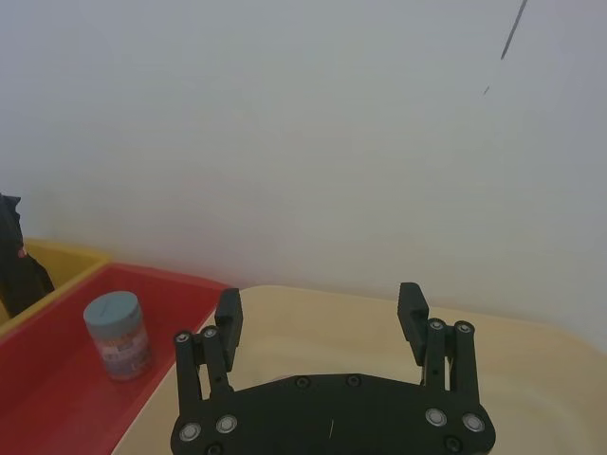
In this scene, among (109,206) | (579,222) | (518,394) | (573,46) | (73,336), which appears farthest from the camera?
(109,206)

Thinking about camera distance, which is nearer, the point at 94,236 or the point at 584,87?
the point at 584,87

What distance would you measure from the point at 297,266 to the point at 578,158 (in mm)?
281

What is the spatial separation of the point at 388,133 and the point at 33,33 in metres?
0.391

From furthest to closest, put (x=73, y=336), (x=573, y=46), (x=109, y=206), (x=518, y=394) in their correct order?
(x=109, y=206), (x=73, y=336), (x=518, y=394), (x=573, y=46)

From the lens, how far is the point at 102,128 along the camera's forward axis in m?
0.422

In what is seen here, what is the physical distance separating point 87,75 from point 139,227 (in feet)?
0.595

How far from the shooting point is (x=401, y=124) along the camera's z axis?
1.070 feet

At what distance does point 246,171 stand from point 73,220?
282mm

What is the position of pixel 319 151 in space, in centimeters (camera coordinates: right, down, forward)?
(1.3, -7.3, 35.8)

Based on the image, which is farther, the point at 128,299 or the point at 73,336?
the point at 73,336

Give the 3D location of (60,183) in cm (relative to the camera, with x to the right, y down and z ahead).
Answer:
(-31.9, -5.7, 48.0)

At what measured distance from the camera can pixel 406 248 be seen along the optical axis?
14.81 inches

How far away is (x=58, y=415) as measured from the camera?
342 millimetres

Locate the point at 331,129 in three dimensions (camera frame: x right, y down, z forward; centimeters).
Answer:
(2.4, -9.1, 34.5)

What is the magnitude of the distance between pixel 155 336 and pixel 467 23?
1.422ft

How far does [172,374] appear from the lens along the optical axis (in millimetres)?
297

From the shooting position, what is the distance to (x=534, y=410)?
1.127 feet

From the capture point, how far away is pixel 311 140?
1.167ft

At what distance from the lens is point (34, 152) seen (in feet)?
1.540

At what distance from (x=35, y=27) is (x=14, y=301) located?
312mm

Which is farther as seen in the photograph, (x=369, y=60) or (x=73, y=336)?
(x=73, y=336)

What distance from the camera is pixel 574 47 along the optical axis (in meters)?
0.270
